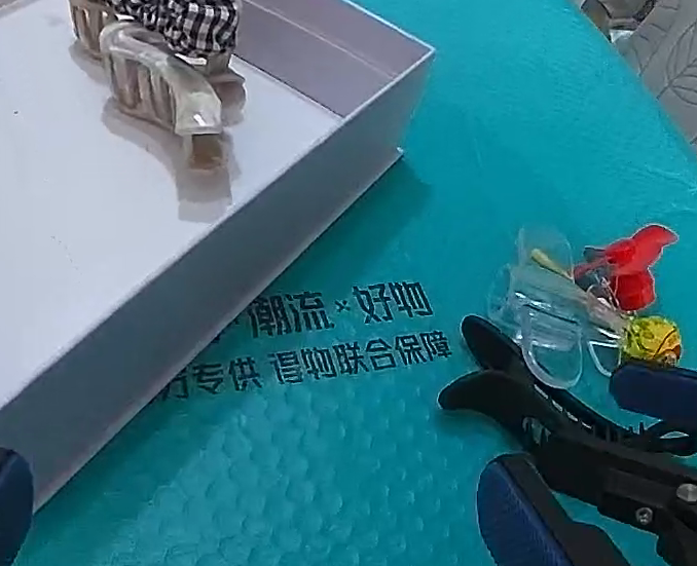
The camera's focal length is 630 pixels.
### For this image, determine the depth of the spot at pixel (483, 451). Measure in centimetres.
Approximately 20.2 cm

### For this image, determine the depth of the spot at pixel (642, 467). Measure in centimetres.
Approximately 14.3 cm

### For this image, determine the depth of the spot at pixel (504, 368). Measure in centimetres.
Approximately 20.8 cm

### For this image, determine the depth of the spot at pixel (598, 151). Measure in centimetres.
Approximately 32.5 cm

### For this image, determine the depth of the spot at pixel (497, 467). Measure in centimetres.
Approximately 10.8 cm

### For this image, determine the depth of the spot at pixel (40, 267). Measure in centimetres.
Approximately 19.5 cm

